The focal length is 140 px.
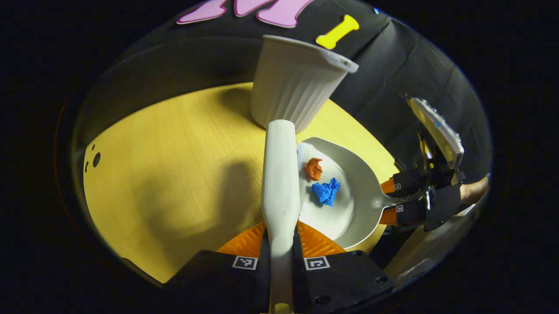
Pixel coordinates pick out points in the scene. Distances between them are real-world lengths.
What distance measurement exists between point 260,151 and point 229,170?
0.282 feet

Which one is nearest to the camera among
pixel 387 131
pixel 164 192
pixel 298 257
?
pixel 298 257

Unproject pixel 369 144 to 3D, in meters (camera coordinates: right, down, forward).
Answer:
(0.373, -0.075, 0.495)

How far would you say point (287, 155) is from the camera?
0.13m

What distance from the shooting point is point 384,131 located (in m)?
0.65

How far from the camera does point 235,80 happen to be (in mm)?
368

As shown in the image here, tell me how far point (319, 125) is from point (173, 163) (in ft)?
1.40

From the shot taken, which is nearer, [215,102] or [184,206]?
[184,206]

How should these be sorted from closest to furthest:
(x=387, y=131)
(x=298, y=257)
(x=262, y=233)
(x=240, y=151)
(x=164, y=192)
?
1. (x=298, y=257)
2. (x=262, y=233)
3. (x=164, y=192)
4. (x=240, y=151)
5. (x=387, y=131)

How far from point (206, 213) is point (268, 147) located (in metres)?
0.17

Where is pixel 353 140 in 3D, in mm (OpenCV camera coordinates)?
(275, -84, 463)

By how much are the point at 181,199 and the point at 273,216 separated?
0.19 metres

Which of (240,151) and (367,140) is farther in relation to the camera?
(367,140)

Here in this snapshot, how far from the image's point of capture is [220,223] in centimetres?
19.7

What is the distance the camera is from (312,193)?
240mm

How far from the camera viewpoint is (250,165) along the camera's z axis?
0.917ft

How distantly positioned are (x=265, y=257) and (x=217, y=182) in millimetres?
195

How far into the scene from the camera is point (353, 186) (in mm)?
269

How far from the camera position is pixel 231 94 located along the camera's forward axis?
39.0 centimetres

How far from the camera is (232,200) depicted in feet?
0.74

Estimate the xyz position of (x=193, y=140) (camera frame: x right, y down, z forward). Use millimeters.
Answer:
(-191, -50, 266)

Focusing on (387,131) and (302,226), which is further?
(387,131)

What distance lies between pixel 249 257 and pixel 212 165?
8.62 inches
